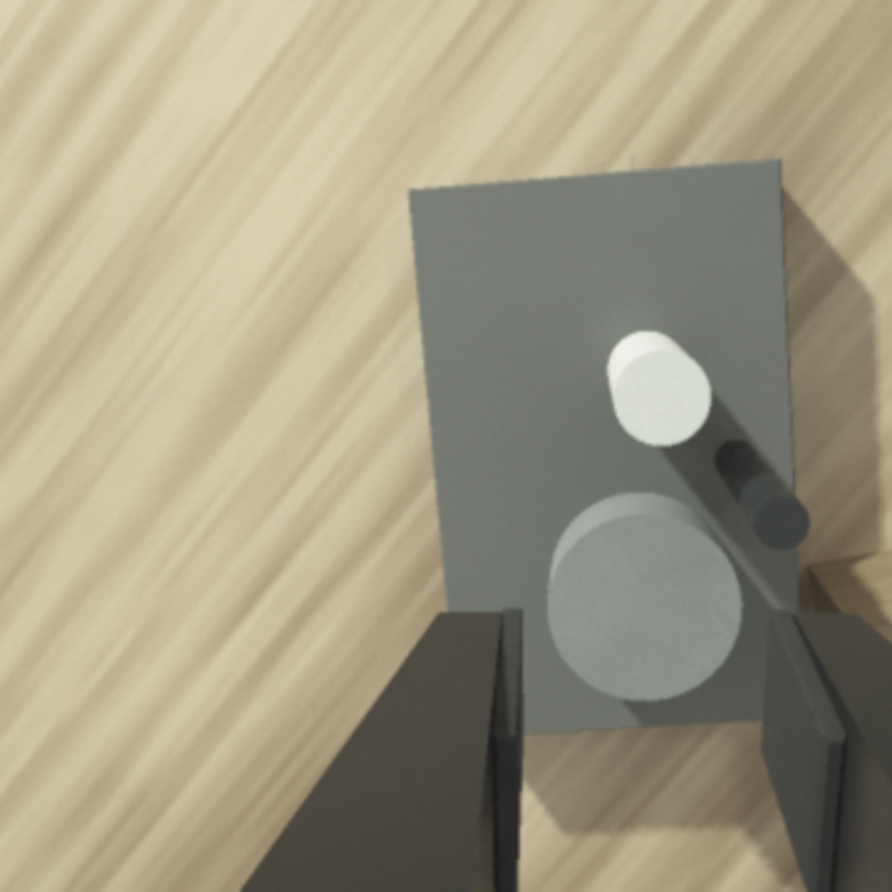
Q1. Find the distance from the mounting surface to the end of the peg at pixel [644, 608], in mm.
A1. approx. 18 mm

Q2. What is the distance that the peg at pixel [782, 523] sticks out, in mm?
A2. approx. 51 mm

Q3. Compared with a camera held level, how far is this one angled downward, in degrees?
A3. approx. 79 degrees

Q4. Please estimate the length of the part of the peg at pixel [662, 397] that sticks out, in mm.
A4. approx. 41 mm

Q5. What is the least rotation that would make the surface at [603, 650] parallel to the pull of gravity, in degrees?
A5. approx. 90 degrees

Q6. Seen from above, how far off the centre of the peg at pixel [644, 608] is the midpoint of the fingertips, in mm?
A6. approx. 17 mm

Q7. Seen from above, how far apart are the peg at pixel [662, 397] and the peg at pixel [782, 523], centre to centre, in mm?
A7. approx. 23 mm

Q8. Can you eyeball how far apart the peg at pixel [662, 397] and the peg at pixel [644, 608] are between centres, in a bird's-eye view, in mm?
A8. approx. 39 mm

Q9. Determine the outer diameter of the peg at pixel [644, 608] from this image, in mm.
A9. approx. 33 mm

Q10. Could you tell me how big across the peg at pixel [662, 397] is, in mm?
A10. approx. 14 mm

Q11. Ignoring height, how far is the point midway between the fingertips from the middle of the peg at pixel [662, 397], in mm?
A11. approx. 23 mm

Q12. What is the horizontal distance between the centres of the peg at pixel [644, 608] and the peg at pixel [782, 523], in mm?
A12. approx. 28 mm

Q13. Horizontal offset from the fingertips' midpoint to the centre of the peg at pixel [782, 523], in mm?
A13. approx. 22 mm

